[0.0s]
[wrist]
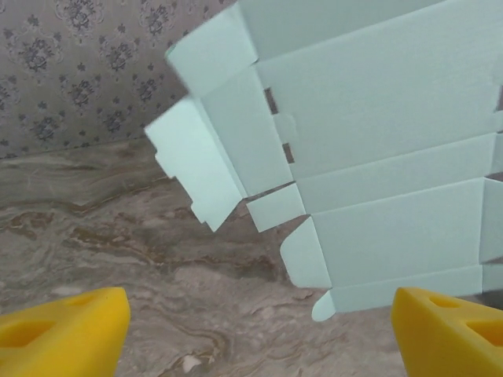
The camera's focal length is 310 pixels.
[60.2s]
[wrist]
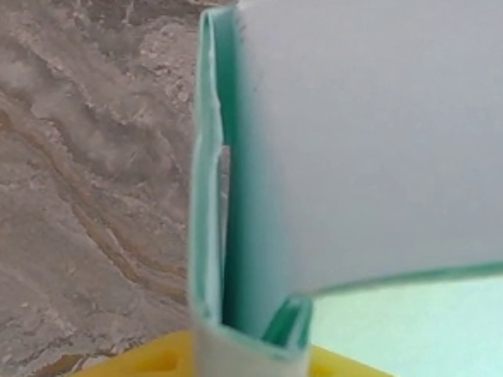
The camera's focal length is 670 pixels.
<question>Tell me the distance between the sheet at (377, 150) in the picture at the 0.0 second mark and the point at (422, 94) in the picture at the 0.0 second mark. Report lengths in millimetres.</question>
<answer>47</answer>
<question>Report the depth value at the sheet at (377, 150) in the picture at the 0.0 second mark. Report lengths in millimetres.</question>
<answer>228</answer>
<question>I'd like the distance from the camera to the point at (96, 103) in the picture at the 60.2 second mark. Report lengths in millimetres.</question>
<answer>229</answer>
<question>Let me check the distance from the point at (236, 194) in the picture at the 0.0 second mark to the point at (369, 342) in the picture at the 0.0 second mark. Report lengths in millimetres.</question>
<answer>397</answer>
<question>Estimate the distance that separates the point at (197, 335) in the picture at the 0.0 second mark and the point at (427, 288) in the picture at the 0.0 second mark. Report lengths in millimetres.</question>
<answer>285</answer>
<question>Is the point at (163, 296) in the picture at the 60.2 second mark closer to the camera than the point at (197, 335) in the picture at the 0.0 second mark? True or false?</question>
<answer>true</answer>
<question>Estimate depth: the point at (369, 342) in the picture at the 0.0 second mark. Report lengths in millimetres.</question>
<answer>489</answer>
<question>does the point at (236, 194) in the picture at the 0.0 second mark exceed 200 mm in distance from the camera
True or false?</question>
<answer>true</answer>
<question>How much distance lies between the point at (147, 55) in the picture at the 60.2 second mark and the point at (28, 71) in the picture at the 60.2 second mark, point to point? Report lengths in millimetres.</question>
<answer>44</answer>
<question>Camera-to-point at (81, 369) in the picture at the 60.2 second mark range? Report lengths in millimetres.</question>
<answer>202</answer>
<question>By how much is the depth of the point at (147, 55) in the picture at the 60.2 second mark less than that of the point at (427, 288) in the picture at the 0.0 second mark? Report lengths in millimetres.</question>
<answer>66</answer>
